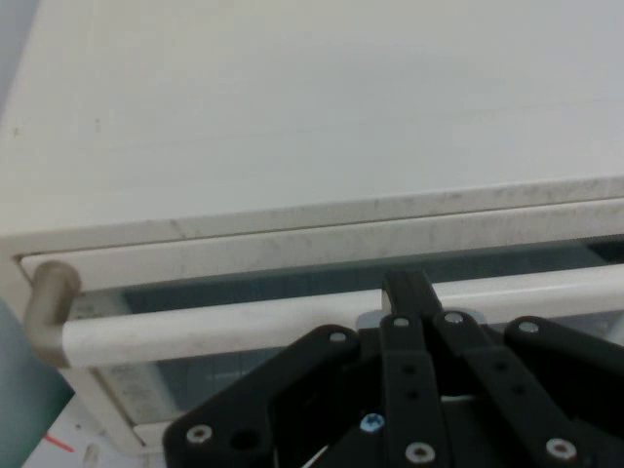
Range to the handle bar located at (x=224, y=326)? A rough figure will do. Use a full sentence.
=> Measured from the camera, the handle bar located at (x=224, y=326) is 261 mm away.
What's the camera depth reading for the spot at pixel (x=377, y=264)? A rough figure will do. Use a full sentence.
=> The image puts the spot at pixel (x=377, y=264) at a depth of 316 mm.
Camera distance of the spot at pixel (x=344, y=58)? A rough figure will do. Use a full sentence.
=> Looking through the camera, the spot at pixel (x=344, y=58) is about 349 mm away.
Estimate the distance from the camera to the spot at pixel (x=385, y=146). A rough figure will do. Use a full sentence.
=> The z-distance from the camera to the spot at pixel (x=385, y=146) is 305 mm.
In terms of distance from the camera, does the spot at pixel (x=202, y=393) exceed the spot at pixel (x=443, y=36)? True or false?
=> true
